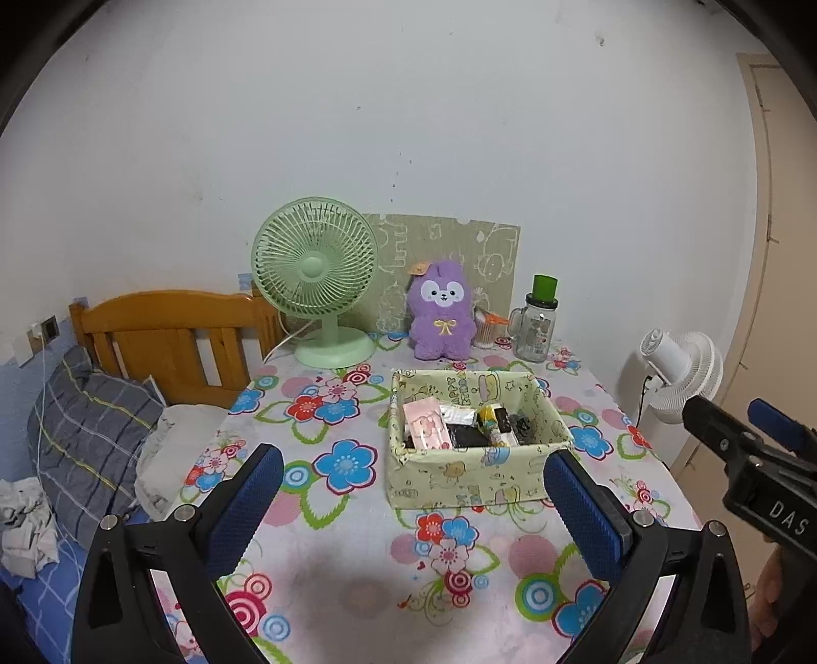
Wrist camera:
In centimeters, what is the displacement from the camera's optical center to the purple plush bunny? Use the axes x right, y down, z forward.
6.3, -9.3, 63.2
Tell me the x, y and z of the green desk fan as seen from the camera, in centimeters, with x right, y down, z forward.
-15.2, -12.8, 47.4
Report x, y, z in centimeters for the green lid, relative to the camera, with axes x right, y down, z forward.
27.4, -14.1, 59.7
